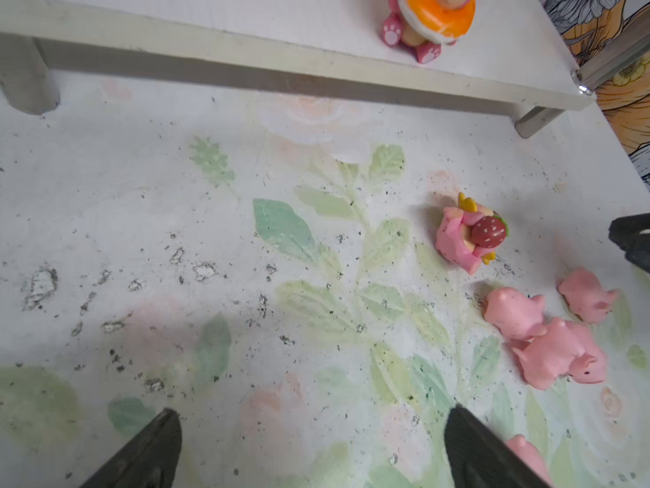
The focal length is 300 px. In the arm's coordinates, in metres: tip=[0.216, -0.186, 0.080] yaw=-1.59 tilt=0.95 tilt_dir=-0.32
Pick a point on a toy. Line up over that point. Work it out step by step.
Toy: pixel (425, 25)
Going straight down, the gripper lands at: (261, 420)
Gap right in the image ≈ 0.057 m
Gap up in the image ≈ 0.187 m
Image right, in the arm's axes = (cos(yaw), sin(yaw)) = (cos(-1.59), sin(-1.59)) = (-0.019, -1.000)
Image up, in the arm's axes = (-sin(yaw), cos(yaw)) = (1.000, -0.019)
Move = gap right × image right + gap up × image up = 0.057 × (-0.019, -1.000) + 0.187 × (1.000, -0.019) = (0.186, -0.061) m
New position = tip + move = (0.216, -0.186) + (0.186, -0.061) = (0.402, -0.247) m
Distance to move = √(0.186² + (-0.061)²) = 0.196 m
Already lined up (within 0.02 m)? 0.196 ≥ 0.02, so no
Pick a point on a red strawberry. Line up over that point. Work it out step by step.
Red strawberry: pixel (488, 230)
Going straight down, the gripper lands at: (261, 420)
Gap right in the image ≈ 0.139 m
Gap up in the image ≈ 0.107 m
Image right, in the arm's axes = (cos(yaw), sin(yaw)) = (cos(-1.59), sin(-1.59)) = (-0.019, -1.000)
Image up, in the arm's axes = (-sin(yaw), cos(yaw)) = (1.000, -0.019)
Move = gap right × image right + gap up × image up = 0.139 × (-0.019, -1.000) + 0.107 × (1.000, -0.019) = (0.104, -0.141) m
New position = tip + move = (0.216, -0.186) + (0.104, -0.141) = (0.320, -0.327) m
Distance to move = √(0.104² + (-0.141)²) = 0.175 m
Already lined up (within 0.02 m)? 0.175 ≥ 0.02, so no
